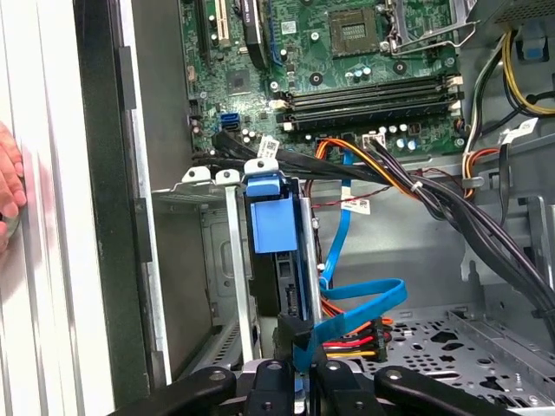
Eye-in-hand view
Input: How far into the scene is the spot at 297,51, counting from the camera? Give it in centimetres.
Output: 31.4
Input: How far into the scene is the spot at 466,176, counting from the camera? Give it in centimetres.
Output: 28.3
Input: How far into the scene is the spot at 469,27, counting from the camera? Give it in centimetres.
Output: 27.9
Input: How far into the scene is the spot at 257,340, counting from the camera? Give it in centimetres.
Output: 18.0
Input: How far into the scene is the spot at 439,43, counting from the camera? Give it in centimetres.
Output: 29.2
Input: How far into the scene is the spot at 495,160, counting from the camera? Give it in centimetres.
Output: 25.6
